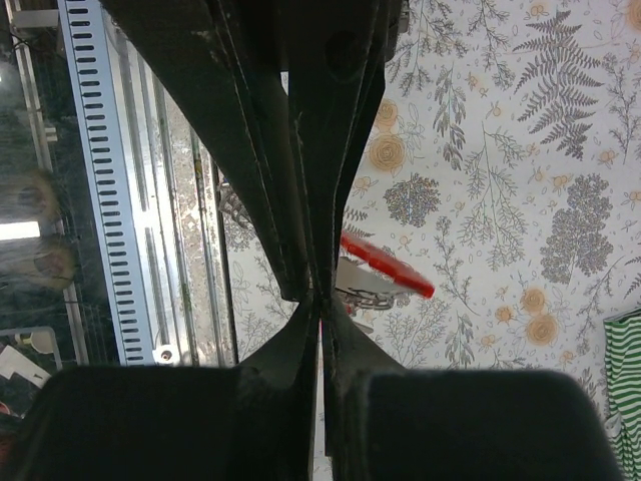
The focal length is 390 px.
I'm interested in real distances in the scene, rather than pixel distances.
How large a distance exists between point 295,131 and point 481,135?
390 millimetres

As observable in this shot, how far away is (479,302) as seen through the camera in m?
0.462

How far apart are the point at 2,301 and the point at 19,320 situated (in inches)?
1.05

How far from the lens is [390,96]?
40.9 cm

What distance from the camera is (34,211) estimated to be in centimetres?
40.8

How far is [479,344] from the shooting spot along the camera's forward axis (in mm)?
473

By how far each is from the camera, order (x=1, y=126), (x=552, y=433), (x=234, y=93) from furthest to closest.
1. (x=1, y=126)
2. (x=234, y=93)
3. (x=552, y=433)

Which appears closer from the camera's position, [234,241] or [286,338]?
[286,338]

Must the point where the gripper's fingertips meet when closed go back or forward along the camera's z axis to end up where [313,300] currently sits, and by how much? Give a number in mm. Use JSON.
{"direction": "back", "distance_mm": 23}

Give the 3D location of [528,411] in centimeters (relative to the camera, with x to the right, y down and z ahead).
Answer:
(1.7, 1.4, 3.2)

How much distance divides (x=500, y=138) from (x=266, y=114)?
0.403 m

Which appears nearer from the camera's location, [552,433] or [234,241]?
[552,433]

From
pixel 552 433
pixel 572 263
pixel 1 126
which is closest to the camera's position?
pixel 552 433

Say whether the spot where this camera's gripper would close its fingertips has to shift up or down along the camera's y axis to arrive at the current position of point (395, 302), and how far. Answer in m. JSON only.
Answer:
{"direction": "down", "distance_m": 0.047}

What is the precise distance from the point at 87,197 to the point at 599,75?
22.18 inches

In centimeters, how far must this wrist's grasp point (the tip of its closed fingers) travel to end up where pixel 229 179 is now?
6.6

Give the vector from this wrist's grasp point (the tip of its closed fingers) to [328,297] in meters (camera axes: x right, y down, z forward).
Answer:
(0.002, -0.002, -0.024)

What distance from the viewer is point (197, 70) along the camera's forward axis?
3.09 inches

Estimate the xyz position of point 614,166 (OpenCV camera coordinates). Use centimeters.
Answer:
(33.1, -8.9, 44.1)

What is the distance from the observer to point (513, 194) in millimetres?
439

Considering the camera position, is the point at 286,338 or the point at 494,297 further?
the point at 494,297

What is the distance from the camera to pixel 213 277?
43.5 cm

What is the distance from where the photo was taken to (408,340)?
18.31 inches

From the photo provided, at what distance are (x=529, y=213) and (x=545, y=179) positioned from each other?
4.1cm

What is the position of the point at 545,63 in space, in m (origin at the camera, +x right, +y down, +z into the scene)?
(0.236, -0.193, 0.413)

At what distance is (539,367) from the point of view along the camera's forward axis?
1.589ft

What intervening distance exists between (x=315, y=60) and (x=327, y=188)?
1.25 inches
